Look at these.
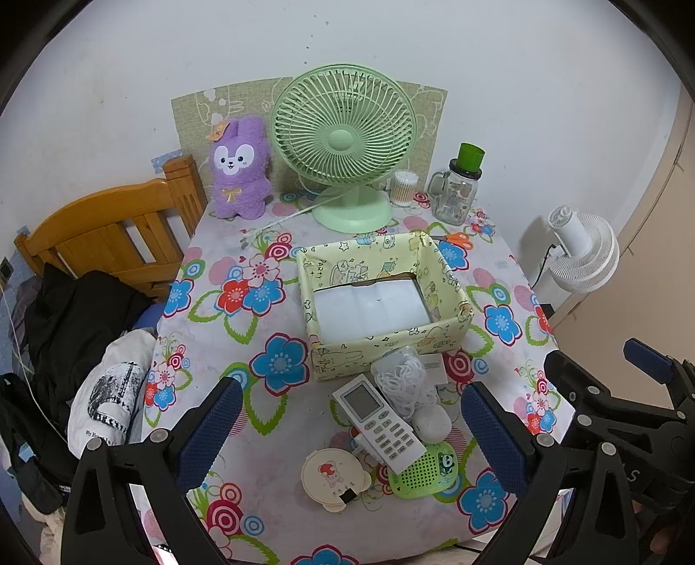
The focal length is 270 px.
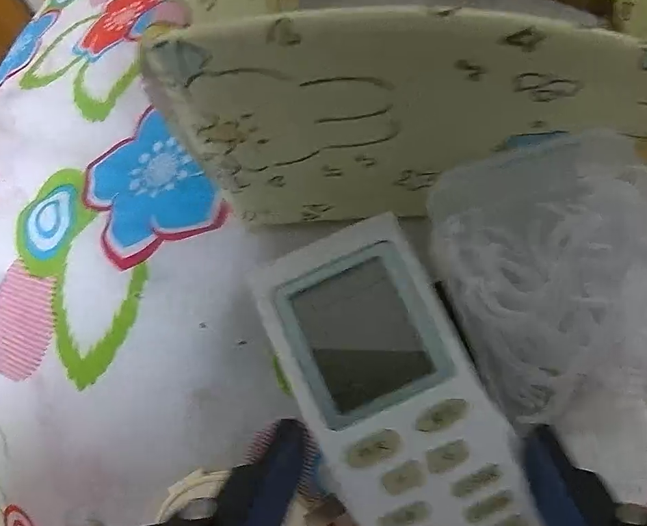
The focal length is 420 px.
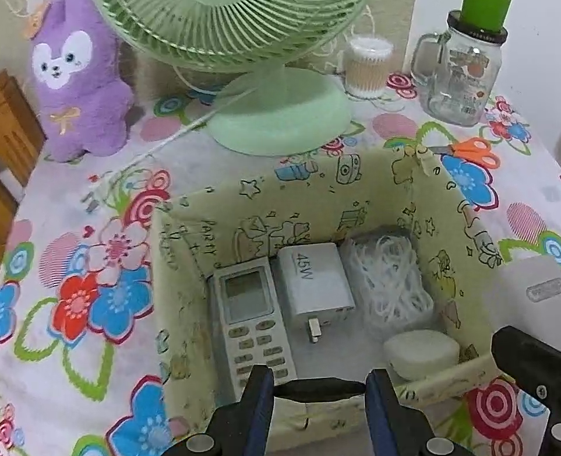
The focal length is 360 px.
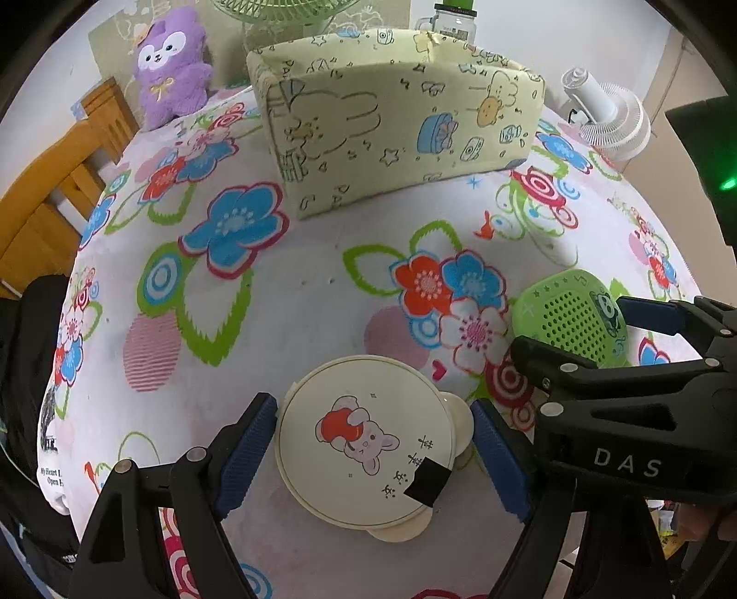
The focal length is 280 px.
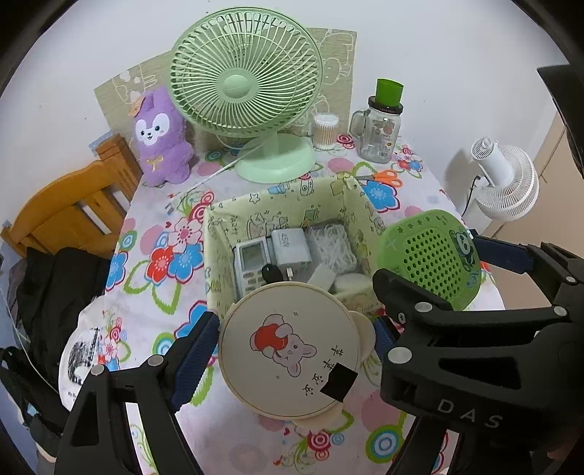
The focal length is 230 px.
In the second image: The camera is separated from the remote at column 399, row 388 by 0.099 m.
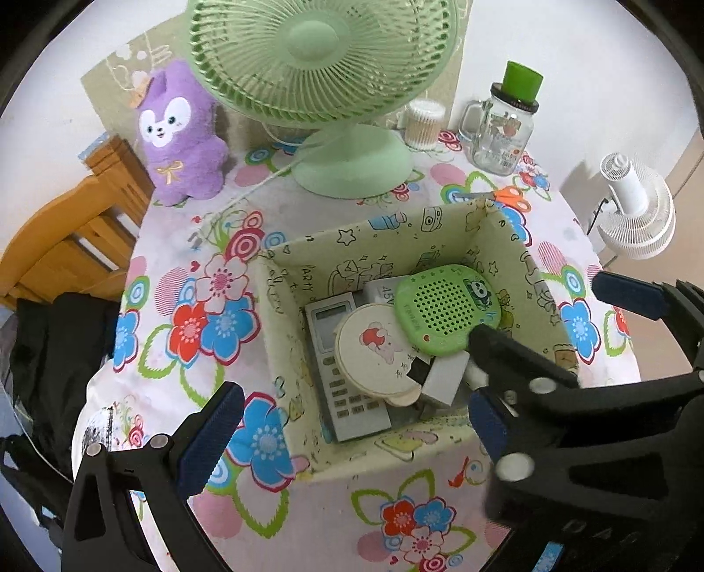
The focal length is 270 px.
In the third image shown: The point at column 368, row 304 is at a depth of 0.250 m.
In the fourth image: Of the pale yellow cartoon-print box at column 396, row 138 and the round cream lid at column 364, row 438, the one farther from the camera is the pale yellow cartoon-print box.
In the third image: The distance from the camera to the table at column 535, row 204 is 0.331 m.
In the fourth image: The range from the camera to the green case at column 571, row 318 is 0.132 m.
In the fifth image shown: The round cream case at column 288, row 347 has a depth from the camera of 0.104 m.
